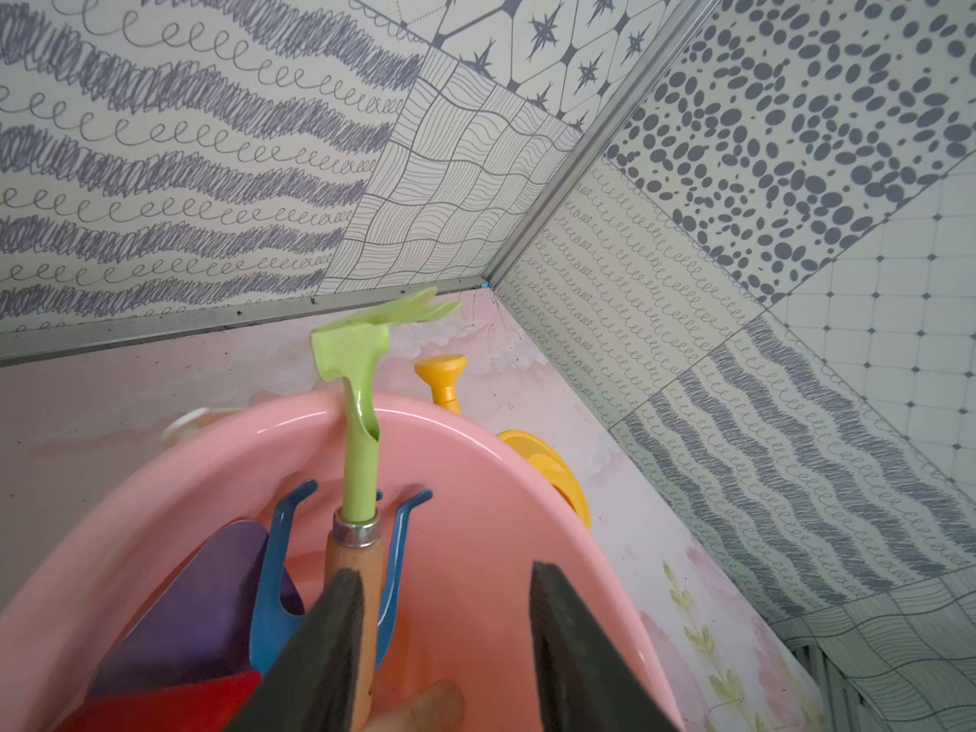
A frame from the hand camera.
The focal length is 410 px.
The yellow handle at pixel (439, 369) has a depth from the camera of 31.5cm.
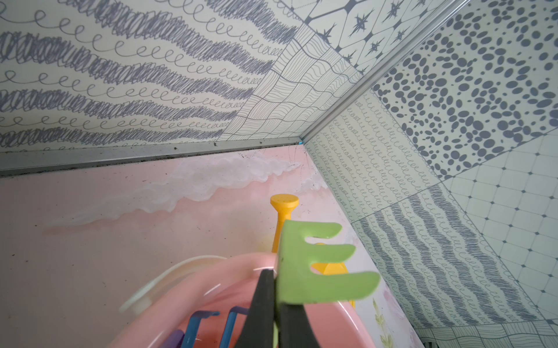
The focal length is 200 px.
The yellow handle at pixel (285, 202) has a depth from the camera of 27.2cm.
